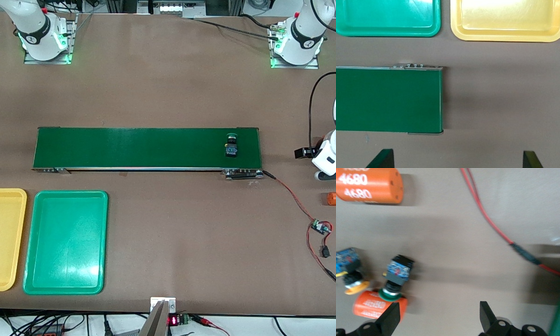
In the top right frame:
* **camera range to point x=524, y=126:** 56.9 centimeters
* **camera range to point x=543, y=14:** 49.3 centimeters
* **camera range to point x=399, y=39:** 55.2 centimeters
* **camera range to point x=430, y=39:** 54.2 centimeters
